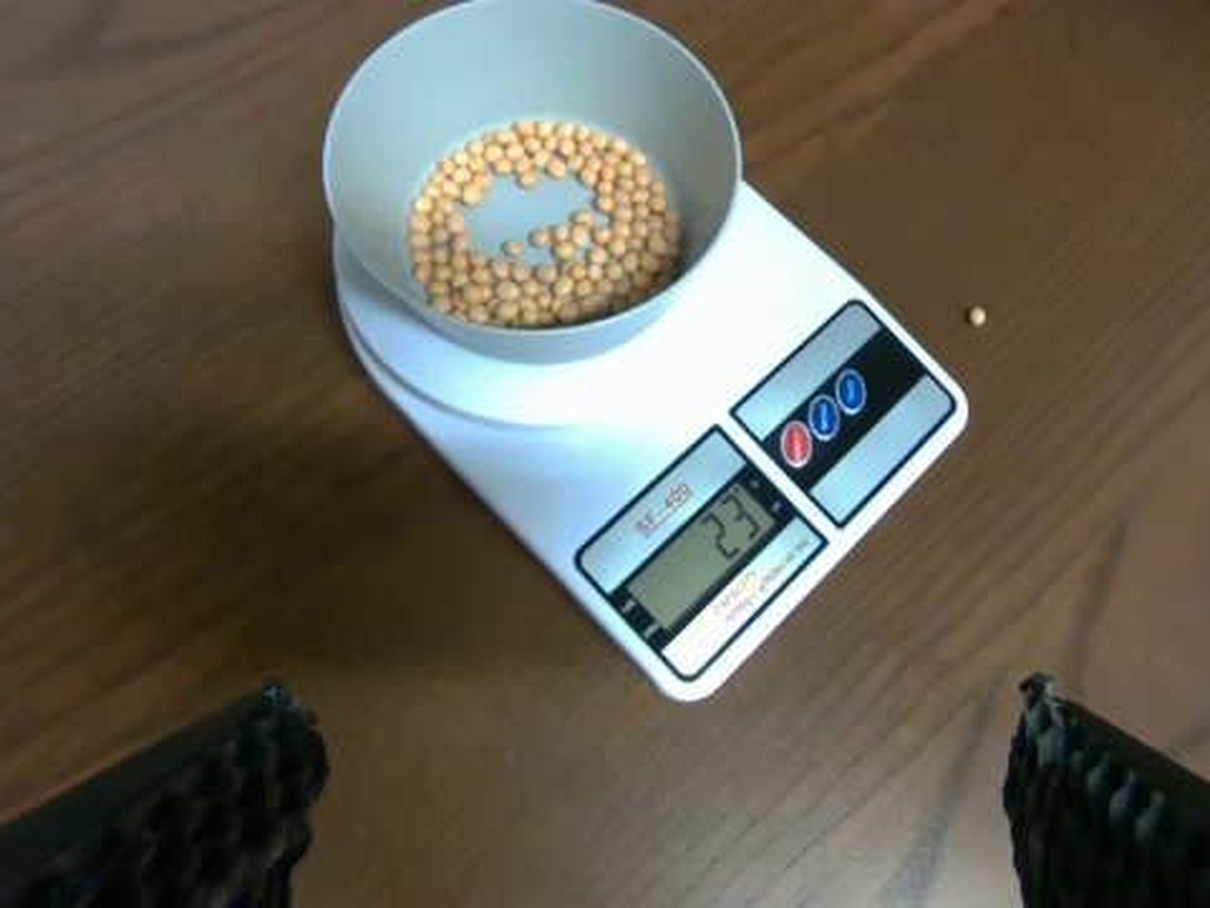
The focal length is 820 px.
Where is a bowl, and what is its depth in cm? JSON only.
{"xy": [495, 64], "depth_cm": 26.9}
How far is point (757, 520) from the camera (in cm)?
27.4
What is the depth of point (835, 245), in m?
0.332
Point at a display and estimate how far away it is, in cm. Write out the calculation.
Location: (729, 530)
Edge pixels: (646, 606), (758, 505)
Span in pixels = √((758 − 646)² + (606 − 505)²) = 151 px
True span ≈ 5.0 cm
Distance from the camera = focal length × true span / span in pixels = 820 × 5.0 / 151 = 27.2 cm
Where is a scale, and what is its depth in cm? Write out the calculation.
Location: (691, 462)
Edge pixels: (487, 503), (785, 219)
Span in pixels = √((785 − 487)² + (503 − 219)²) = 412 px
True span ≈ 15.1 cm
Distance from the camera = focal length × true span / span in pixels = 820 × 15.1 / 412 = 30.1 cm
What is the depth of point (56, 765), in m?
0.249
